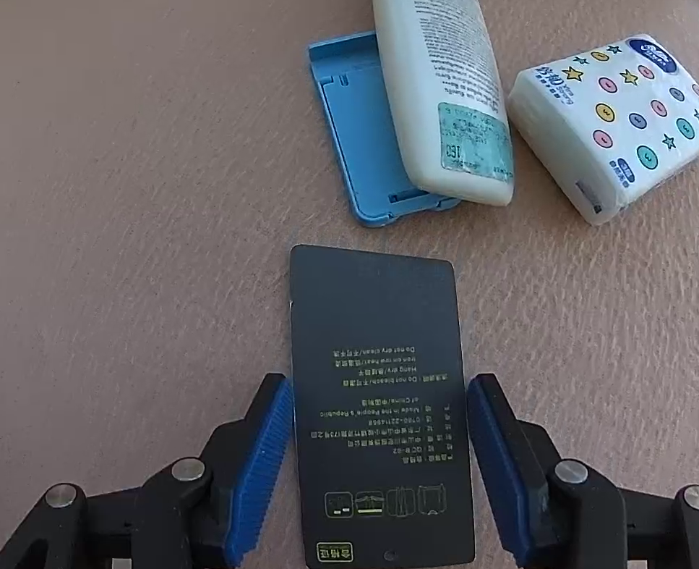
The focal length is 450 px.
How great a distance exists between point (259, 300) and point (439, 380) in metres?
0.06

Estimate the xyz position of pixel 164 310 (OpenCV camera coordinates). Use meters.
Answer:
(-0.061, 0.009, 0.138)

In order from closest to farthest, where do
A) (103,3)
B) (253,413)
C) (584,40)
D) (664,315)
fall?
1. (253,413)
2. (664,315)
3. (584,40)
4. (103,3)

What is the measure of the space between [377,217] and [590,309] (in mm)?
74

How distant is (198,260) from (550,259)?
0.375ft

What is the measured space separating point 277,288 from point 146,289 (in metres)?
0.05

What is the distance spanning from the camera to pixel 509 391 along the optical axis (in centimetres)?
12.3

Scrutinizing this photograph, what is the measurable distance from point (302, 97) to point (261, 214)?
0.05m

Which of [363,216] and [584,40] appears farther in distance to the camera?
[584,40]

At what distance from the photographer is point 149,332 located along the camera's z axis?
136 mm

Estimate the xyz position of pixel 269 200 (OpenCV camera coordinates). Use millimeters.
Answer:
(-27, -28, 145)

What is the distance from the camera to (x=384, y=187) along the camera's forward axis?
13.8 cm

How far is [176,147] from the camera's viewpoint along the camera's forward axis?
15.5 cm

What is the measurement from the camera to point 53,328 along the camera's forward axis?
140mm

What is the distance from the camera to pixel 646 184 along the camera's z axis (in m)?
0.11

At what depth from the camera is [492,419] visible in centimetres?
9.6

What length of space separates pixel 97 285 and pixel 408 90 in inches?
4.85

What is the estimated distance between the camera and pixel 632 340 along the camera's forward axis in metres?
0.12

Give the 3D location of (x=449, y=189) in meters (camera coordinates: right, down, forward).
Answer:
(0.027, -0.026, 0.116)

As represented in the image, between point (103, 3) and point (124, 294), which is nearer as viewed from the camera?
point (124, 294)

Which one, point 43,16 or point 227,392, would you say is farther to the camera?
point 43,16

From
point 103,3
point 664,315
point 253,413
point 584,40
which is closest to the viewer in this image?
point 253,413

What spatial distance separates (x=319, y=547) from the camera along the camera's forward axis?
4.47 inches
